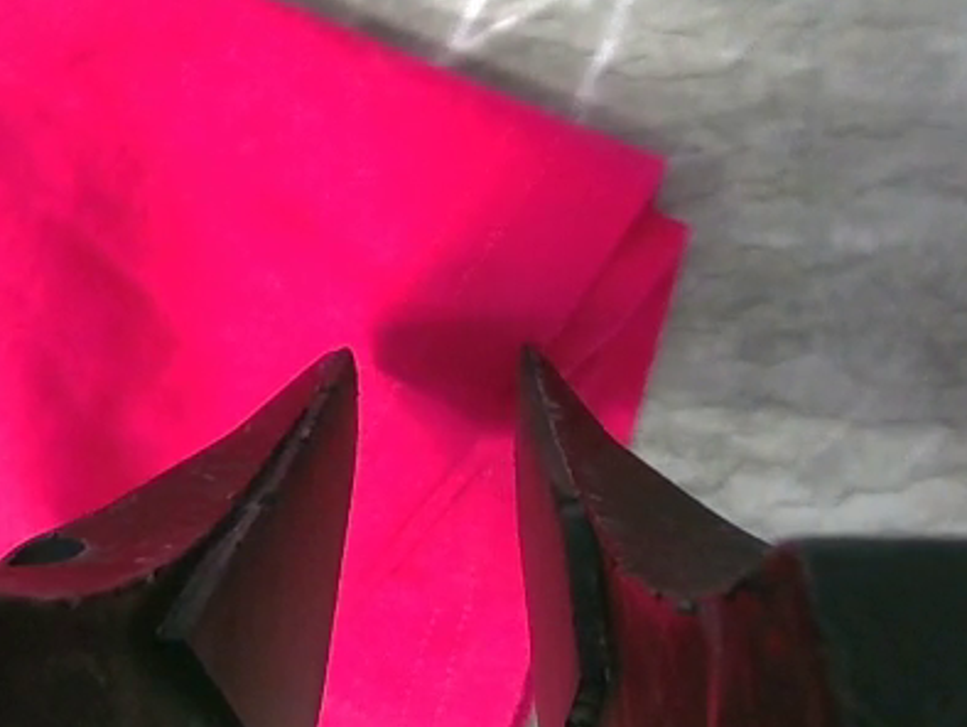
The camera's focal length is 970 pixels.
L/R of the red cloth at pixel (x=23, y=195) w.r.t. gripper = Left
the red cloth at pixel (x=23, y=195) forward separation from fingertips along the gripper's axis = 2.8 cm
